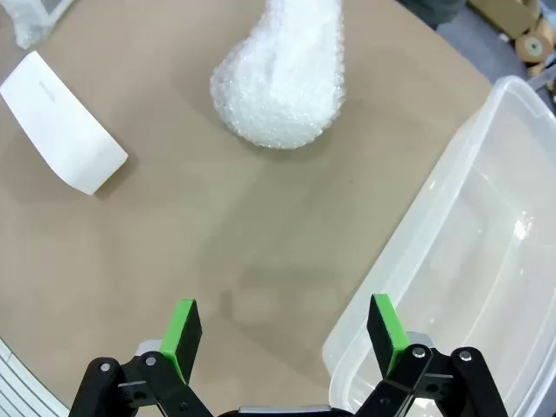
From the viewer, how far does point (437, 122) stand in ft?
1.030

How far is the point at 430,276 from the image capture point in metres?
0.283

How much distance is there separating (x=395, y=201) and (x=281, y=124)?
0.145 m

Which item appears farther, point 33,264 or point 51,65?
point 51,65

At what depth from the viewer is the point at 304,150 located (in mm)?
284

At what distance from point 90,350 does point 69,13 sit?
371 millimetres

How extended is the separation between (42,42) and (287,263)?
0.371 metres

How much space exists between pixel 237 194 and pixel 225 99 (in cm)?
8.0

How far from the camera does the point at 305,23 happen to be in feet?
0.694

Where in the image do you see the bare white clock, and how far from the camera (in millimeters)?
(60, 121), 186 millimeters

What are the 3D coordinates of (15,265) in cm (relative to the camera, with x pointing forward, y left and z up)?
(22.6, 24.9, -5.2)

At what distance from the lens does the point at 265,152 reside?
0.278 meters

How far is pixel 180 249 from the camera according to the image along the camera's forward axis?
0.835 feet

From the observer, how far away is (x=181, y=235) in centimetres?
25.7

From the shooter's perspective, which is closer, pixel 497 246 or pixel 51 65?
pixel 51 65

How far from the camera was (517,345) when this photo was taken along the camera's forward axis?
0.769ft

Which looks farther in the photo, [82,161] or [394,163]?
[394,163]

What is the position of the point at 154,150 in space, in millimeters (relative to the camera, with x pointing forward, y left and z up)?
(264, 108, 51)
